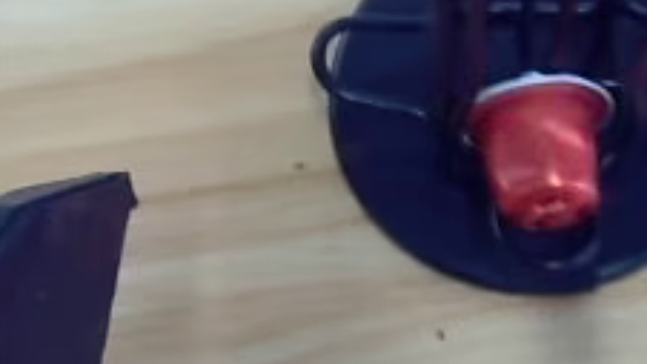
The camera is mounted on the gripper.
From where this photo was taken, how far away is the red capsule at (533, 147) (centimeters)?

18.6 cm

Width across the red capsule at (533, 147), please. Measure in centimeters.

2.8 cm

